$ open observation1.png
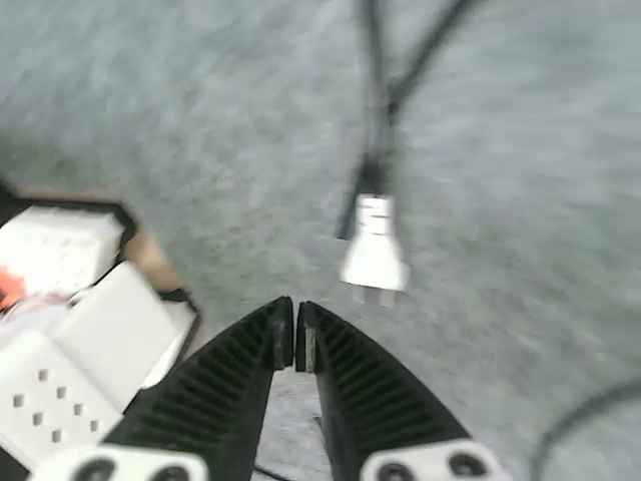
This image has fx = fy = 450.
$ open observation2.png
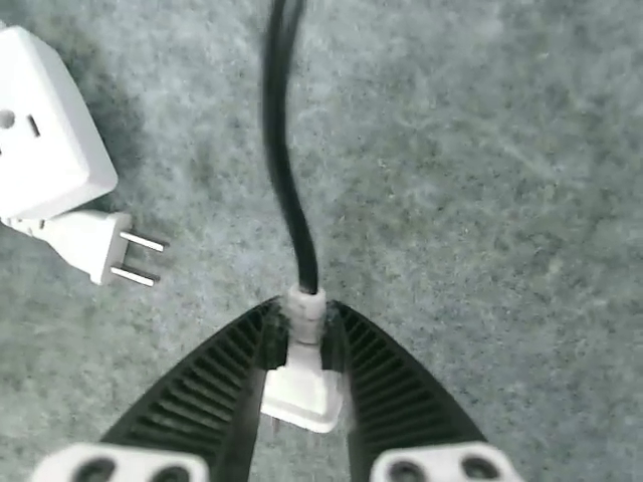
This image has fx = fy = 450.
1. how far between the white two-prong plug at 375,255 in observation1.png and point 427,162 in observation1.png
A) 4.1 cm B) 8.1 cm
A
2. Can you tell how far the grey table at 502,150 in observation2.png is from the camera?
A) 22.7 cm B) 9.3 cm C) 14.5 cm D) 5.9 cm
C
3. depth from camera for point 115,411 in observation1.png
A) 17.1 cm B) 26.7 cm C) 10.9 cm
A
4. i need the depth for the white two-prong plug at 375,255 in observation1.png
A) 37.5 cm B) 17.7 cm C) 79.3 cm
B
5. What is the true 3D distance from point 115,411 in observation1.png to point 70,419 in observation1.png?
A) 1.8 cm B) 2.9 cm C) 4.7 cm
A
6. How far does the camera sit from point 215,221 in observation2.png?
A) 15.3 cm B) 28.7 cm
A
